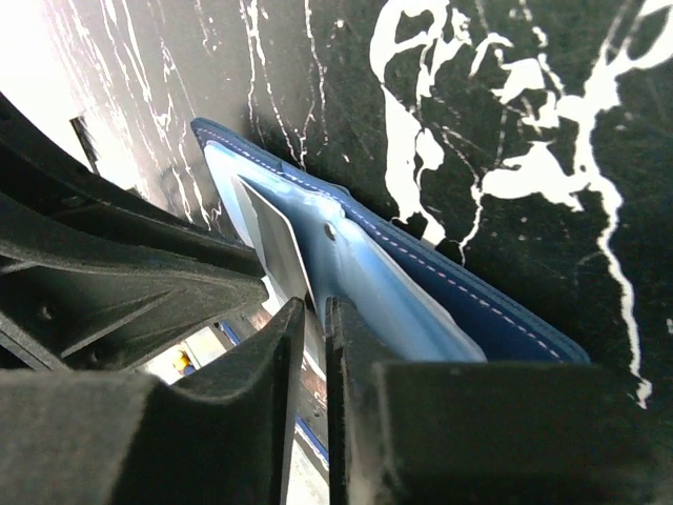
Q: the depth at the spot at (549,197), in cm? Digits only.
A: 7.3
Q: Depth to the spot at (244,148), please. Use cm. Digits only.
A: 15.1
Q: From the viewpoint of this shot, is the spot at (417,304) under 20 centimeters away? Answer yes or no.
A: Yes.
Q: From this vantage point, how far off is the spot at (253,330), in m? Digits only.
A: 0.314
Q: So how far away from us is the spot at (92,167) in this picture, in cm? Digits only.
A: 62.4
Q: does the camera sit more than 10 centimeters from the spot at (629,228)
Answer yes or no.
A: No.
